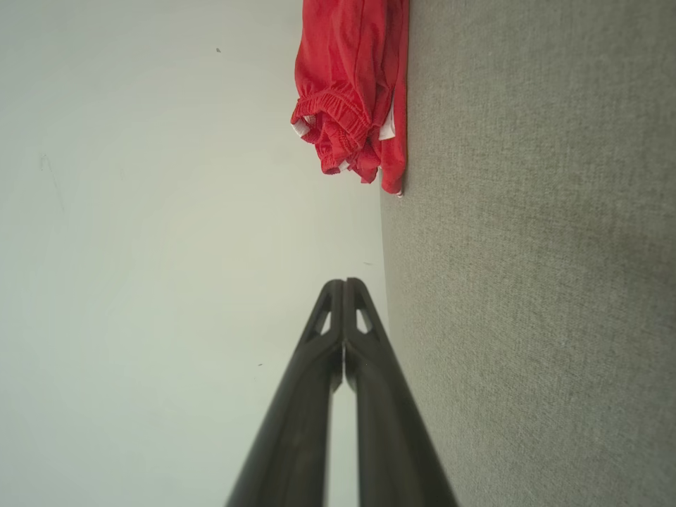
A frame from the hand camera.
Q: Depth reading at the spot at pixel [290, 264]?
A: around 62.5 cm
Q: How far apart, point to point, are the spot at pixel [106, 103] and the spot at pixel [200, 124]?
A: around 13.9 cm
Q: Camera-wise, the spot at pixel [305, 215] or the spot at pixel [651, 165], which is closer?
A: the spot at pixel [651, 165]
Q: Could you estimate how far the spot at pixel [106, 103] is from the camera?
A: around 54.6 cm
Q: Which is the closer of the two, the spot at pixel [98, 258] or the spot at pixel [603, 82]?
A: the spot at pixel [603, 82]
